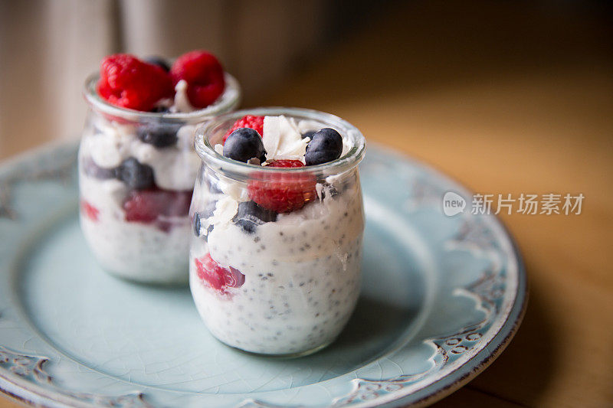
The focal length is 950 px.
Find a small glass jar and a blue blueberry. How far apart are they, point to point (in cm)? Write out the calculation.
Small glass jar: pixel (272, 247), depth ≈ 31.0 cm
Blue blueberry: pixel (252, 216), depth ≈ 30.9 cm
Difference across the image ≈ 1.2 cm
Depth difference = 31.0 − 30.9 = 0.1 cm
Total distance = √(difference across the image² + depth difference²) = √(1.2² + 0.1²) = 1.2 cm
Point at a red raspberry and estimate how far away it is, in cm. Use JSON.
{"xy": [132, 83], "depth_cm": 35.0}
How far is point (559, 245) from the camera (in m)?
0.43
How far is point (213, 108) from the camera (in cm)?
35.9
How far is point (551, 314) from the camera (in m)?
0.38
